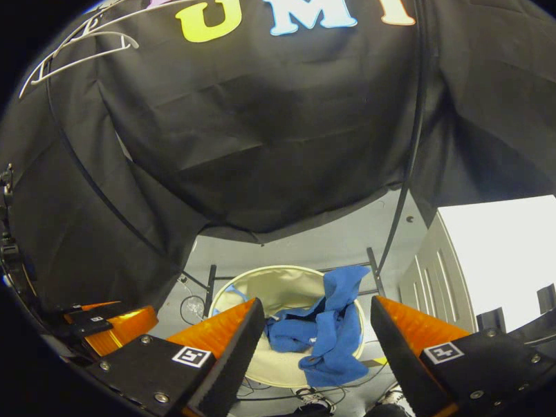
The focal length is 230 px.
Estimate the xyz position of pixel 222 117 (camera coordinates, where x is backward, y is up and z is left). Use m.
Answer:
(-0.909, 0.462, 0.269)

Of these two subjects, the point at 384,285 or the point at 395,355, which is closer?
the point at 395,355

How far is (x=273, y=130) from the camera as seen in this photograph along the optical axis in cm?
95.5

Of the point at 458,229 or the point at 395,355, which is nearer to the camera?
the point at 395,355

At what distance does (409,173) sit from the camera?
497 mm

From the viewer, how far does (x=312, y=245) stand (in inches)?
46.20

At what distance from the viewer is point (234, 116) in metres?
0.909

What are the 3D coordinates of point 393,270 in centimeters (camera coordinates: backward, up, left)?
(-93.2, -34.9, -55.0)

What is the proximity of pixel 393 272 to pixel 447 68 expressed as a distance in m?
1.199

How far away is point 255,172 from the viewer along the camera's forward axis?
1099 millimetres

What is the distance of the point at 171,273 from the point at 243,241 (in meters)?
0.503

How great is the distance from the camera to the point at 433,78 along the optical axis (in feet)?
2.332

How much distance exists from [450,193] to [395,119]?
0.579 meters

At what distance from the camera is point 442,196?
1.038m

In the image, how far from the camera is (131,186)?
98.8 cm

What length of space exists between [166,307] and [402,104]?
176.7 cm

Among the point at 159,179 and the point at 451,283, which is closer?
the point at 451,283
